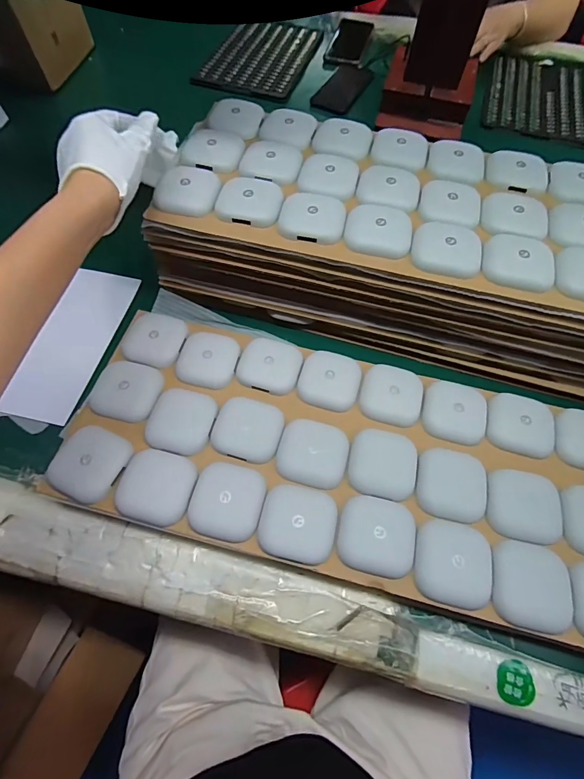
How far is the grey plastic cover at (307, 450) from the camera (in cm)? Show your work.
Edges: (279, 445), (346, 464)
Physical size ≈ 6.7 cm
Apparent size = √((346 − 279)² + (464 − 445)²) = 70 px
Focal length ≈ 380 px
Distance from the camera = focal length × physical size ÷ apparent size = 380 × 6.7 ÷ 70 = 36.4 cm
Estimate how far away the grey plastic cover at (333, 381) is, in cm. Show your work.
Edges: (300, 373), (358, 389)
Physical size ≈ 6.5 cm
Apparent size = √((358 − 300)² + (389 − 373)²) = 60 px
Distance from the camera = focal length × physical size ÷ apparent size = 380 × 6.5 ÷ 60 = 41.2 cm
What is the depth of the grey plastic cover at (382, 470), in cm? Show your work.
Edges: (382, 430), (382, 498)
Physical size ≈ 6.6 cm
Apparent size = 498 − 430 = 68 px
Distance from the camera = focal length × physical size ÷ apparent size = 380 × 6.6 ÷ 68 = 36.9 cm
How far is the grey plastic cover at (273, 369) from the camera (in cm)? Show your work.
Edges: (240, 356), (299, 374)
Physical size ≈ 6.6 cm
Apparent size = √((299 − 240)² + (374 − 356)²) = 62 px
Distance from the camera = focal length × physical size ÷ apparent size = 380 × 6.6 ÷ 62 = 40.5 cm
